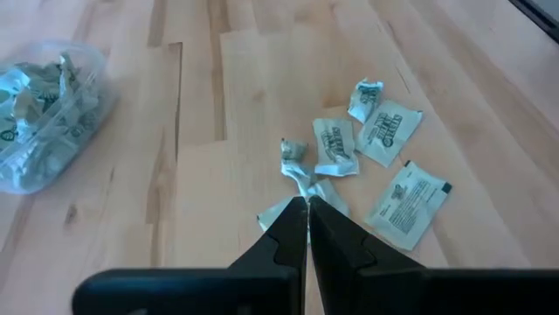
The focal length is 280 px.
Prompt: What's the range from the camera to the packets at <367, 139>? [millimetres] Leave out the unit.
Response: 225

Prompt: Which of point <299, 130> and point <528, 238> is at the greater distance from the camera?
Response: point <299, 130>

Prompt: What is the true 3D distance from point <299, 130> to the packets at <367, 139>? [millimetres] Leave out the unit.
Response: 56

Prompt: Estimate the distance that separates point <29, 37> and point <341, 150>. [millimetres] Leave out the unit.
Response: 428

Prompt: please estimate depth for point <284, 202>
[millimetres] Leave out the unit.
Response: 205

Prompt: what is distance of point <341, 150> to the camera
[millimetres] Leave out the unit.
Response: 219

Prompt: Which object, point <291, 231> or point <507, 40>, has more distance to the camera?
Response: point <507, 40>

